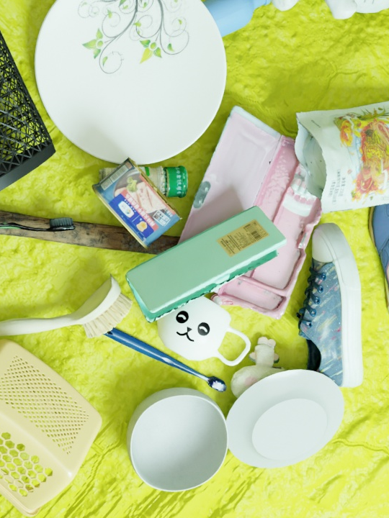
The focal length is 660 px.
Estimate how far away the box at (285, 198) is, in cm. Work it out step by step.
Edges: (288, 136), (224, 305)
Physical span ≈ 23.4 cm
Span in the image = √((288 - 224)² + (305 - 136)²) = 181 px
Distance = focal length · physical span / span in the image = 660 · 23.4 / 181 = 85.3 cm
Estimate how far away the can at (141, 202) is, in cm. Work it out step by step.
Edges: (110, 173), (163, 234)
Physical span ≈ 9.7 cm
Span in the image = √((163 - 110)² + (234 - 173)²) = 81 px
Distance = focal length · physical span / span in the image = 660 · 9.7 / 81 = 79.0 cm
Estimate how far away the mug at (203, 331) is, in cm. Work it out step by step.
Edges: (161, 339), (249, 339)
Physical span ≈ 11.4 cm
Span in the image = 249 - 161 = 88 px
Distance = focal length · physical span / span in the image = 660 · 11.4 / 88 = 85.5 cm
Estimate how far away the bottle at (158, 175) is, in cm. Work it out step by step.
Edges: (99, 180), (187, 180)
Physical span ≈ 11.1 cm
Span in the image = 187 - 99 = 88 px
Distance = focal length · physical span / span in the image = 660 · 11.1 / 88 = 83.2 cm
